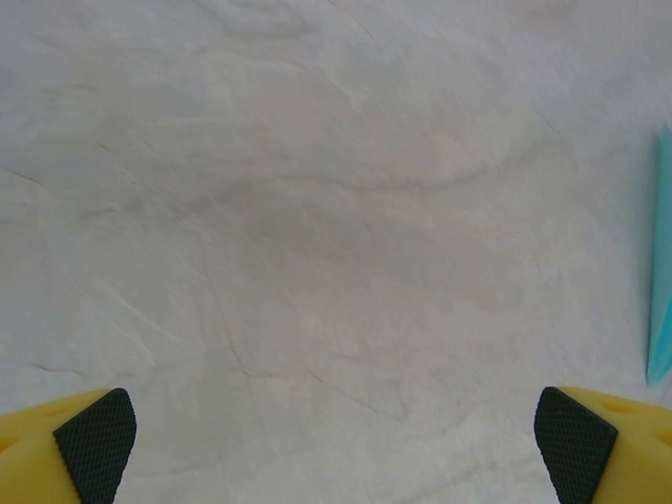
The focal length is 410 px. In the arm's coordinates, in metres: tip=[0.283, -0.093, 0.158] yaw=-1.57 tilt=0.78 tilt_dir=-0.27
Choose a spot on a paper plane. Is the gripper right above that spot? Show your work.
Paper plane: at (662, 274)
Going straight down, the gripper lands at: (267, 391)
Error right in the image ~ 0.273 m
Error up in the image ~ 0.074 m
Image right, in the arm's axes = (cos(yaw), sin(yaw)) = (cos(-1.57), sin(-1.57)) = (0.001, -1.000)
Image up, in the arm's axes = (-sin(yaw), cos(yaw)) = (1.000, 0.001)
Move = error right * image right + error up * image up = 0.273 * (0.001, -1.000) + 0.074 * (1.000, 0.001) = (0.074, -0.273) m
Goal = tip + move = (0.283, -0.093) + (0.074, -0.273) = (0.357, -0.366) m
Distance to move = sqrt(0.074**2 + (-0.273)**2) = 0.283 m
Lined up (within 0.02 m)? 0.283 >= 0.02, so no
